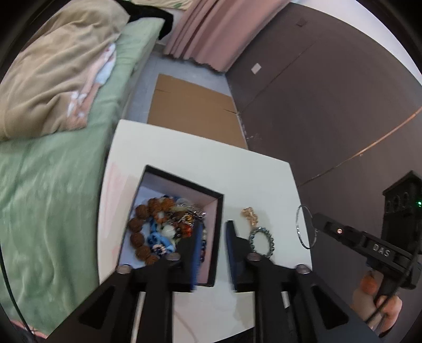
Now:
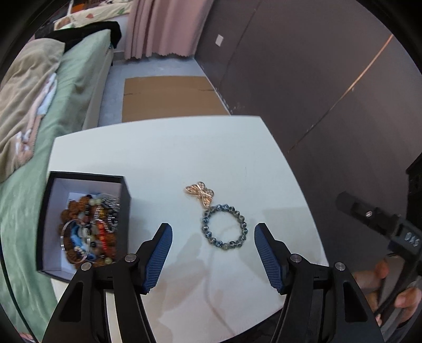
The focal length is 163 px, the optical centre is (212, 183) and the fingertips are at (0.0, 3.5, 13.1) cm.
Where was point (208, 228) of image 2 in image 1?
[252, 243]
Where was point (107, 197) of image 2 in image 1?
[185, 202]
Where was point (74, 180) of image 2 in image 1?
[164, 179]
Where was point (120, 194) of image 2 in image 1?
[216, 208]
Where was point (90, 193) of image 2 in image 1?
[168, 194]
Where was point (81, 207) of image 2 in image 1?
[166, 207]
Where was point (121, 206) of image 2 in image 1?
[213, 217]
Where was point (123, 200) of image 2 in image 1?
[218, 213]
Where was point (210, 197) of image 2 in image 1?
[255, 220]
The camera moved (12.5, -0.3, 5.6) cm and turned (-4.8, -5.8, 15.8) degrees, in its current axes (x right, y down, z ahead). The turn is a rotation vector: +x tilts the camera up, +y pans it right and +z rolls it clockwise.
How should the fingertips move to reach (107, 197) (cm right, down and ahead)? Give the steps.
Same point in image 1: (185, 202)
Lens distortion: too large to triangulate
Estimated depth ≈ 17.5 cm
Right of the camera ≈ -13.3 cm
Down from the camera ≈ 1.8 cm
Offset = (right, down, depth) − fingertips = (-13.3, 1.8, 17.5) − (0.0, 3.5, 13.1) = (-13.3, -1.7, 4.4) cm
Between the fingers? no
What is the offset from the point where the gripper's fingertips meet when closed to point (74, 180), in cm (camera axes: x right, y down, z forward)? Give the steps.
Same point in image 1: (164, 179)
Lens distortion: too large to triangulate
Estimated depth ≈ 13.6 cm
Right of the camera ≈ -15.7 cm
Down from the camera ≈ -0.4 cm
Offset = (right, down, depth) − fingertips = (-15.7, -0.4, 13.6) − (0.0, 3.5, 13.1) = (-15.7, -3.9, 0.5) cm
Between the fingers? no
